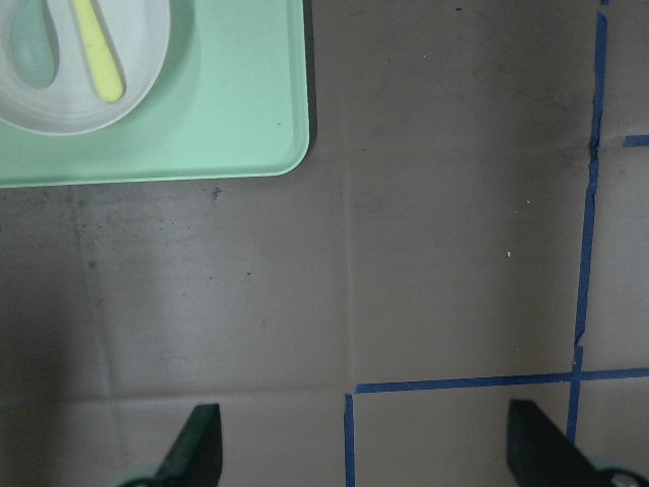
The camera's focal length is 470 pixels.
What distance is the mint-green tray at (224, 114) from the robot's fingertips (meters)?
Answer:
About 0.327 meters.
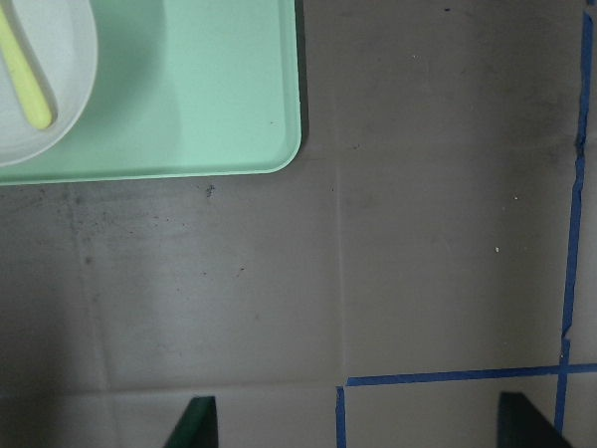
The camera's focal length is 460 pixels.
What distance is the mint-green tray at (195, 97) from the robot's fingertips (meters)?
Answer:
About 0.338 meters.
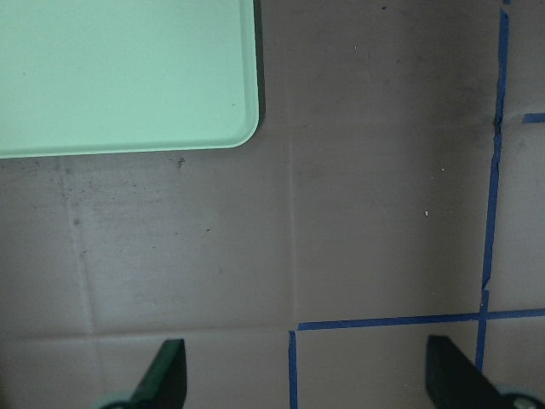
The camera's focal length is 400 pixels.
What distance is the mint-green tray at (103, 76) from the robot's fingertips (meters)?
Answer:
About 0.366 meters.
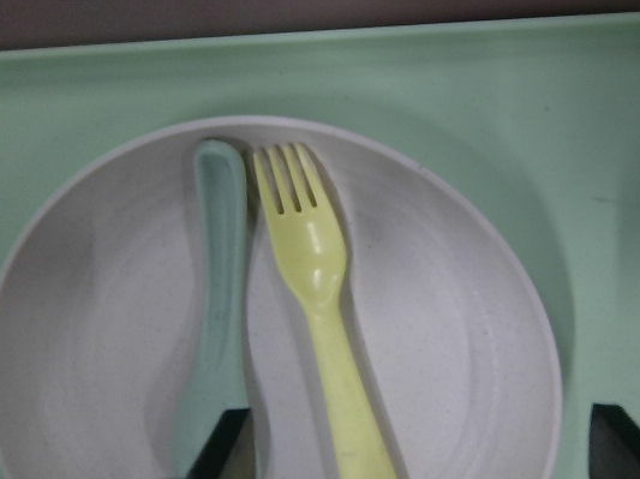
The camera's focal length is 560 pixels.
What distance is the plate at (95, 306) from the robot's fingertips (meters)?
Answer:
About 0.124 meters.
